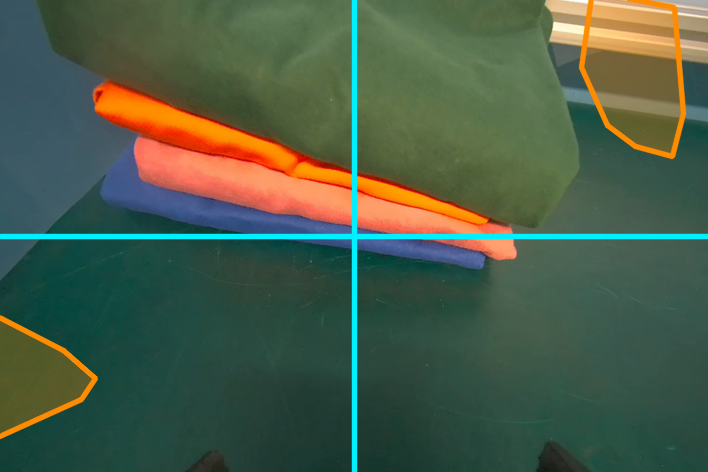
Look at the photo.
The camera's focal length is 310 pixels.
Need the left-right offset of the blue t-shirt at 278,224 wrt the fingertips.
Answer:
Left: 61 millimeters
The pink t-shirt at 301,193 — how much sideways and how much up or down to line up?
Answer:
Left: 43 millimeters, then up: 41 millimeters
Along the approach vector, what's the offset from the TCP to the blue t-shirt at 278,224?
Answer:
120 millimeters
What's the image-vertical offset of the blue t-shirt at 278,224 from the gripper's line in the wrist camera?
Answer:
Up: 21 millimeters
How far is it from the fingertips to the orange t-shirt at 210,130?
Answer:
155 millimeters
